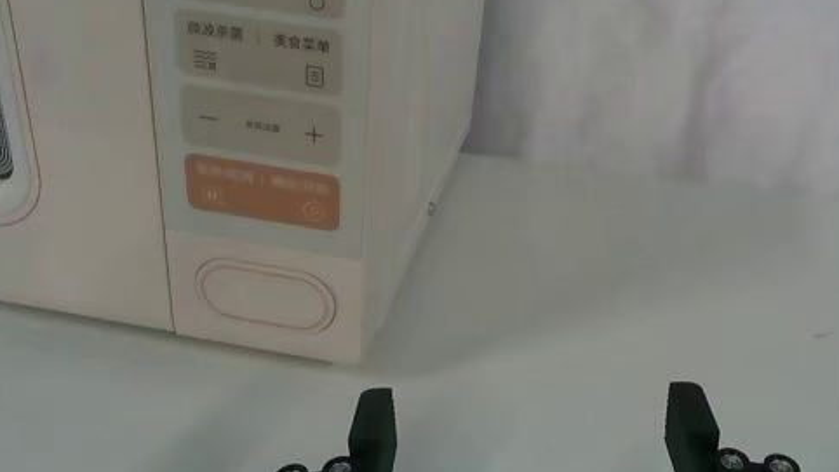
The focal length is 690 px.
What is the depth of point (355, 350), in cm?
27.9
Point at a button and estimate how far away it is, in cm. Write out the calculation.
Location: (277, 296)
Edge pixels: (199, 285), (335, 306)
Size in pixels = √((335 - 199)² + (306 - 285)²) = 138 px
Actual size ≈ 5.5 cm
Depth = focal length · actual size / size in pixels = 690 · 5.5 / 138 = 27.5 cm
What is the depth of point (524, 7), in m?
0.562
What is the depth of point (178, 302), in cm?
27.7
